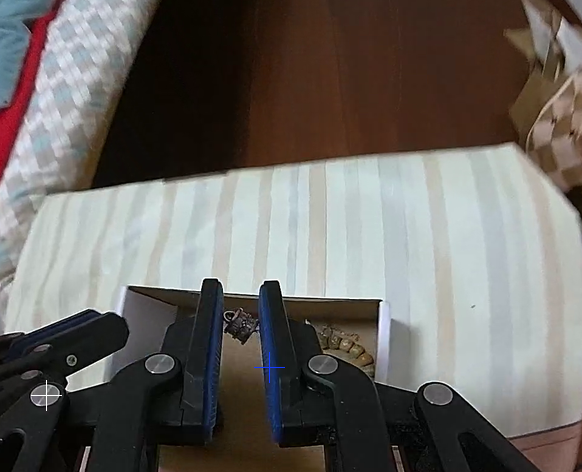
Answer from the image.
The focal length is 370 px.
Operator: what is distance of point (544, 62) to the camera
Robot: 52.5 cm
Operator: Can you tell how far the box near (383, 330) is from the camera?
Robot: 19.0 cm
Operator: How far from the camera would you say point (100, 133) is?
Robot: 52.9 cm
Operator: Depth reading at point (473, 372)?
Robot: 22.8 cm
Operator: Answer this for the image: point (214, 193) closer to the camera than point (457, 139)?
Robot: yes
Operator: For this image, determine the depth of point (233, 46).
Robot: 107.8 cm
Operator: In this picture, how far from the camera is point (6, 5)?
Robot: 48.6 cm
